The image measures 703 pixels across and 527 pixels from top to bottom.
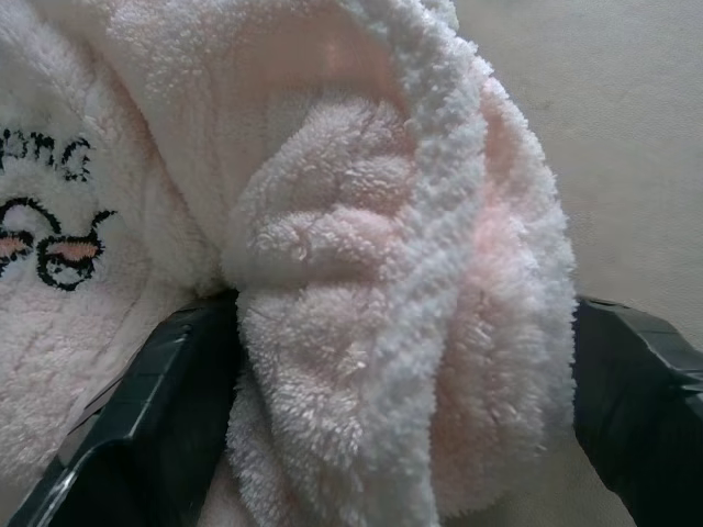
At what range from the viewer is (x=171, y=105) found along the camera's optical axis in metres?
0.076

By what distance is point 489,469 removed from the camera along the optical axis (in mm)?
67

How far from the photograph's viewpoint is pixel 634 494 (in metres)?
0.065

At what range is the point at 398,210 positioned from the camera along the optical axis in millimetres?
62

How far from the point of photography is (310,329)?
0.064 m

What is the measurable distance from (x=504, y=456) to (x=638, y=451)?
20 mm

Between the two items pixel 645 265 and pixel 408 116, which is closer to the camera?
pixel 408 116

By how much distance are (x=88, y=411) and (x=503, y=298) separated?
63 mm

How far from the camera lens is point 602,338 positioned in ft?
0.227

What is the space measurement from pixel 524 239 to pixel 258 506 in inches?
2.41

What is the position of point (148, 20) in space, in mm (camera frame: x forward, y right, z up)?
(73, -34, 41)

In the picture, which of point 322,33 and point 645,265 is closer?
point 322,33

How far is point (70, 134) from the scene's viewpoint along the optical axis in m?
0.087

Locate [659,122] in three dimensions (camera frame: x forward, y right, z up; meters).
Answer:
(0.109, 0.080, 0.036)

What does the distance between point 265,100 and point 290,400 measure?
50 mm

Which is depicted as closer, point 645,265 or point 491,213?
point 491,213

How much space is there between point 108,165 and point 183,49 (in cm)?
2.9

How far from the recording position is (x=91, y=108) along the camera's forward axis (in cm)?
8.4

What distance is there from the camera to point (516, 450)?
0.213 feet

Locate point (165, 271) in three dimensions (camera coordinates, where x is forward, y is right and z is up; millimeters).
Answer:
(88, -37, -2)

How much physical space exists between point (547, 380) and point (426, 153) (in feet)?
0.131
